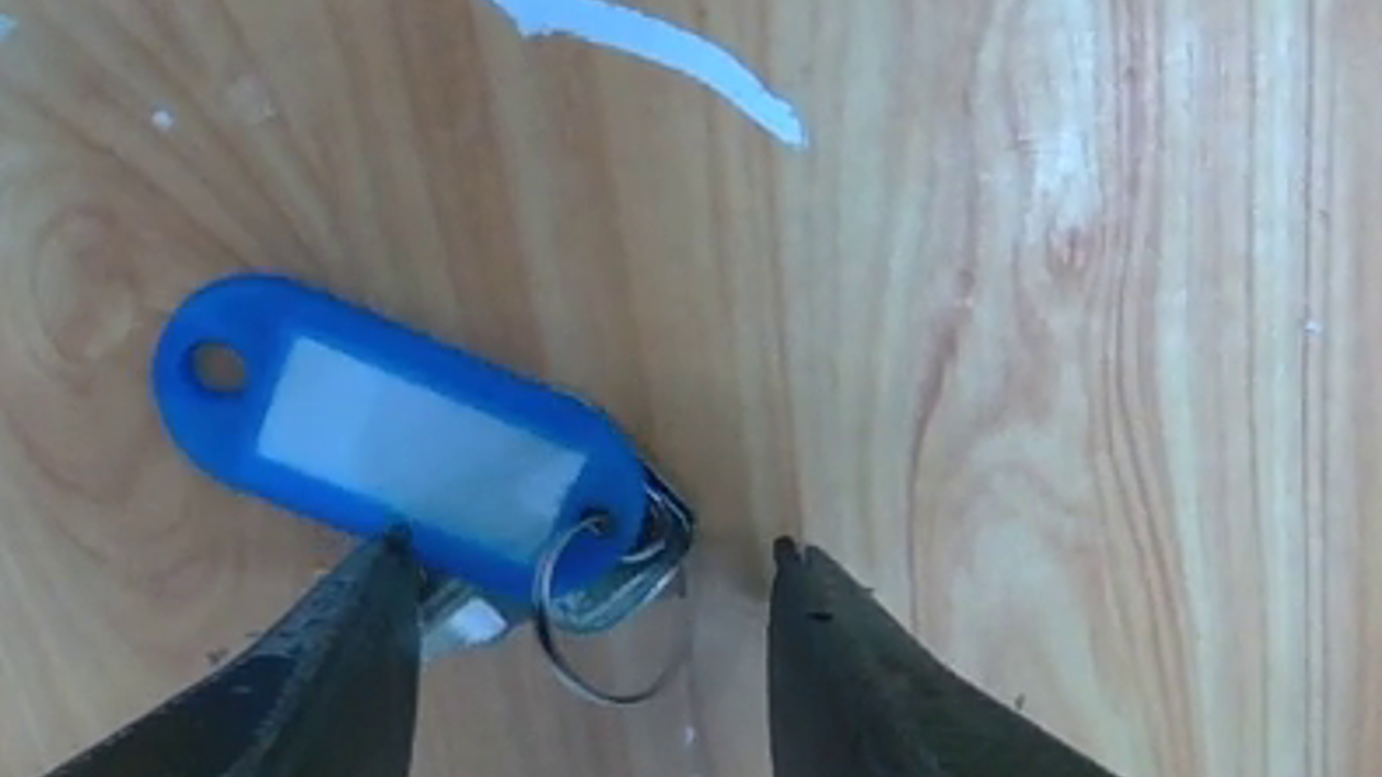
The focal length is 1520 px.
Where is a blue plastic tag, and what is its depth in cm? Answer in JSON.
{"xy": [327, 411], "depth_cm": 14.0}
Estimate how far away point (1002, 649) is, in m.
0.157
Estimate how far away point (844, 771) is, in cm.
9.9
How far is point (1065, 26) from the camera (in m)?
0.132
